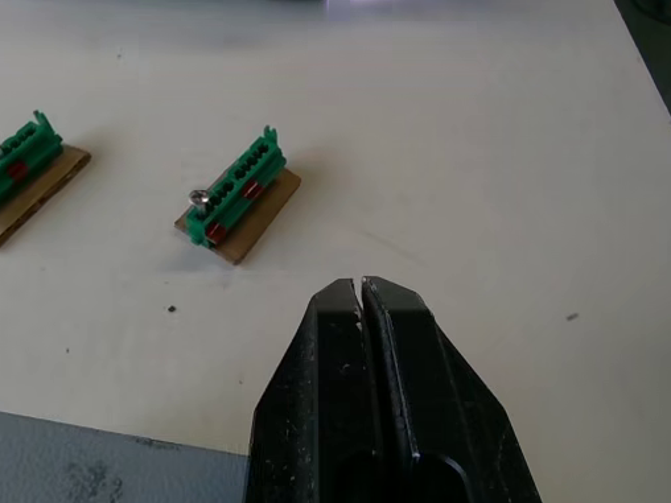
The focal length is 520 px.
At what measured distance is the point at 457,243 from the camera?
0.189m

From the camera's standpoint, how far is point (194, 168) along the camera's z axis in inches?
7.94

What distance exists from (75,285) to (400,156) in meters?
0.130

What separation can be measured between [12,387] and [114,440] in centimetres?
8.0

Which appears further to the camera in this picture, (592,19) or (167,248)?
(592,19)

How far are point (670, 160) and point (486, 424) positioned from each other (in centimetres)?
20.1

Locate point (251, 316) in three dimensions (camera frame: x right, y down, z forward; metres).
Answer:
(-0.028, 0.021, 0.170)

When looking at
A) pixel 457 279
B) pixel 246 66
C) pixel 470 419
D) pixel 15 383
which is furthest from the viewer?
pixel 246 66

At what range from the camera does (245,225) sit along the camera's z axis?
185mm

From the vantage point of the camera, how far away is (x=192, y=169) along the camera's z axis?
0.201m

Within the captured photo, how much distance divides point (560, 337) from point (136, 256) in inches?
5.72

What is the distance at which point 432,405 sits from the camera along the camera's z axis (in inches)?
2.55

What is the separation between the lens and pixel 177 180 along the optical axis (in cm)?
19.8

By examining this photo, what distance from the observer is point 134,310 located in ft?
0.553

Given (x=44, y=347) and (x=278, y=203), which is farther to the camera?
(x=278, y=203)

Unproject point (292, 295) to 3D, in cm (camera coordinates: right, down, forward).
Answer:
(-1.5, 1.5, 17.6)

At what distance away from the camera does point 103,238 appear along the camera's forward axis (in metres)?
0.183

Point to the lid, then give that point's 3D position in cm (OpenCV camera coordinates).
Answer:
(56, 497), at (-5.1, 4.5, 9.1)
